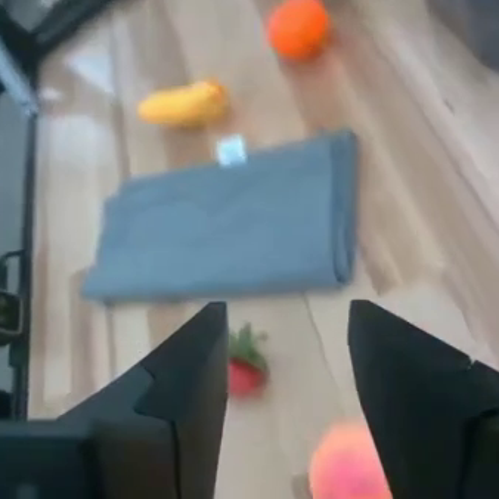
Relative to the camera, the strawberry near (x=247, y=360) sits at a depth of 295 millimeters.
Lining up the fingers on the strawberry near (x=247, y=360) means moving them 9 millimeters left and 119 millimeters down.
